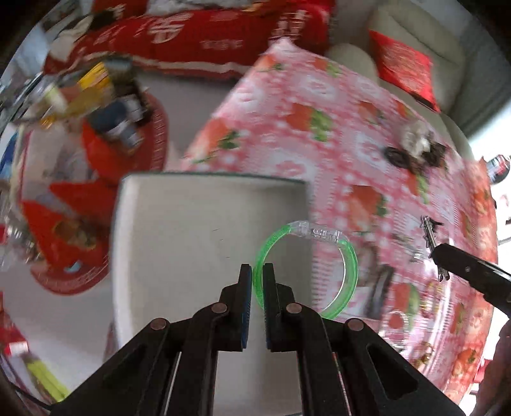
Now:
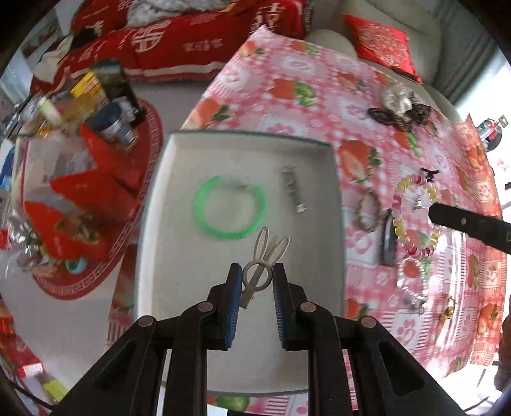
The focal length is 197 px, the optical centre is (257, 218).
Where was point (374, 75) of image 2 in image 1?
[394, 104]
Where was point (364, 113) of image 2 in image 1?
[379, 153]
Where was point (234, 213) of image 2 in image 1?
[231, 260]
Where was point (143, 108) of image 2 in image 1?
[150, 109]
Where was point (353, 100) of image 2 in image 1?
[369, 136]
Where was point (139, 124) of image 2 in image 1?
[145, 125]
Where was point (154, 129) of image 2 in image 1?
[159, 133]
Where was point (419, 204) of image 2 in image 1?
[416, 256]
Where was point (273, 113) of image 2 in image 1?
[284, 147]
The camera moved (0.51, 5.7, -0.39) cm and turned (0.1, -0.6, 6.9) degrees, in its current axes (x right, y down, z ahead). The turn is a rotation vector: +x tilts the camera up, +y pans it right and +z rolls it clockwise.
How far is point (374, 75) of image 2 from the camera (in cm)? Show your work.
Same point in image 1: (394, 104)
Lens distortion: too large to triangulate
Depth by eye ≈ 37.5 cm
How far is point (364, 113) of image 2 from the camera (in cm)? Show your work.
Same point in image 1: (379, 153)
Lens distortion: too large to triangulate
Depth by eye ≈ 30.5 cm
